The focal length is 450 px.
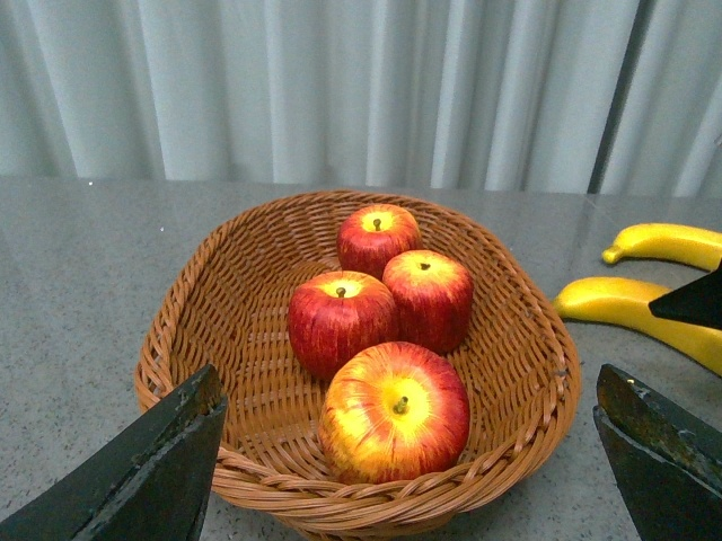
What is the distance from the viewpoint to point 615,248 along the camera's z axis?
1.559 ft

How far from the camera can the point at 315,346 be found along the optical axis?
26.6cm

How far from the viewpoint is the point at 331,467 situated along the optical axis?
199mm

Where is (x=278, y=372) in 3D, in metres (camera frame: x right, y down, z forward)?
(-0.055, 0.064, 0.302)

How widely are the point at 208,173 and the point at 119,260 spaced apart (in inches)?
10.76

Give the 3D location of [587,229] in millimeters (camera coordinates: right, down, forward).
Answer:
(286, -60, 565)

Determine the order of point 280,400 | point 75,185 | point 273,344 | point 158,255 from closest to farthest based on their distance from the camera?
point 280,400 < point 273,344 < point 158,255 < point 75,185

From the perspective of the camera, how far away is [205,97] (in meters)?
0.634

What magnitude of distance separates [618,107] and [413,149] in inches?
11.68

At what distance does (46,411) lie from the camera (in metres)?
0.284

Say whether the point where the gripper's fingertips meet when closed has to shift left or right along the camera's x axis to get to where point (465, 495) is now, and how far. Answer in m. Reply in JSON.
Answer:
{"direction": "right", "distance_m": 0.030}

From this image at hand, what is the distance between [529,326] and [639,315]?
0.496 feet

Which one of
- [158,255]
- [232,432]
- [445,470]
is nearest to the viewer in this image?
[445,470]

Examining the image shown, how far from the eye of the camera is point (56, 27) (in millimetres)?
575

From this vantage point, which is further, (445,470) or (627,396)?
(445,470)

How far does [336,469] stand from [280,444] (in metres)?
0.065

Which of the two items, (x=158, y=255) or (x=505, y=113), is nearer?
(x=158, y=255)

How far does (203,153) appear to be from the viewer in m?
0.672

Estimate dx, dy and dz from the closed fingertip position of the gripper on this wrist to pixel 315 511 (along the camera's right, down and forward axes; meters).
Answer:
(-0.025, 0.062, 0.058)

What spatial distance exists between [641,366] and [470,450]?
0.590ft

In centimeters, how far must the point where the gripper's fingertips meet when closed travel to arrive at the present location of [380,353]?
11.6

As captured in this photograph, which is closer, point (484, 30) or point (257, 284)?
point (257, 284)

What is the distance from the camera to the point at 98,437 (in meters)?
0.267

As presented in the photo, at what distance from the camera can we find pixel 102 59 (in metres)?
0.621

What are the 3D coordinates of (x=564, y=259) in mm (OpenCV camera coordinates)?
(222, -19, 488)

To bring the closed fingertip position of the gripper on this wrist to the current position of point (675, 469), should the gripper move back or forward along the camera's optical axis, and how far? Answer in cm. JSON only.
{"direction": "back", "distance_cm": 2.5}

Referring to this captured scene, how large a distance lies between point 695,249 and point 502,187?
0.920ft
